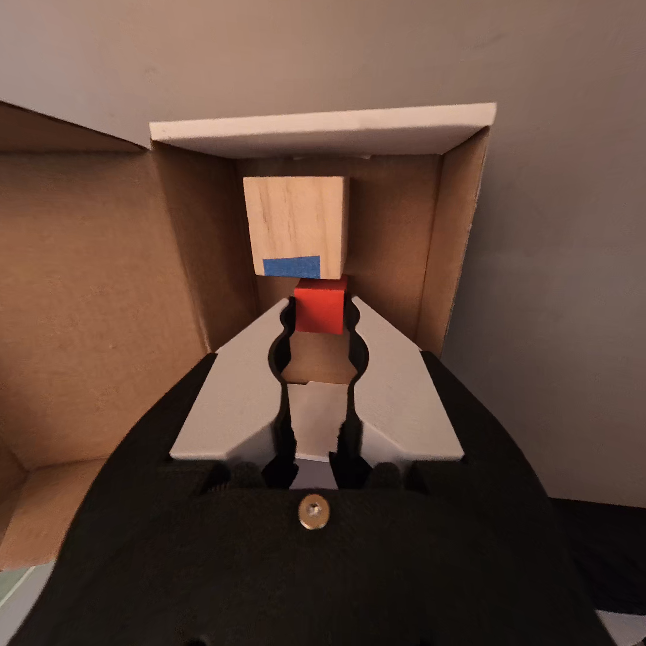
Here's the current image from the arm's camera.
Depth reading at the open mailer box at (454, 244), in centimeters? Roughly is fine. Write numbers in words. Ten centimetres.
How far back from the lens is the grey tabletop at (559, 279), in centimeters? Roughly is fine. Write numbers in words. Fourteen centimetres.
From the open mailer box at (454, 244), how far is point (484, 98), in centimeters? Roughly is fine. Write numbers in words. Seven centimetres.
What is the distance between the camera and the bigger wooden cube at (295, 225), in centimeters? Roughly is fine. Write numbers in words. Eleven centimetres.
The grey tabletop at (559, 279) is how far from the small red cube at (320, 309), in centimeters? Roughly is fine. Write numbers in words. Twelve centimetres.
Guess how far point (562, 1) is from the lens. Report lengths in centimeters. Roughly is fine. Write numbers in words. Ten centimetres.
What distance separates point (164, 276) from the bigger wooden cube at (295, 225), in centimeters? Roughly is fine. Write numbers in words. Six centimetres.
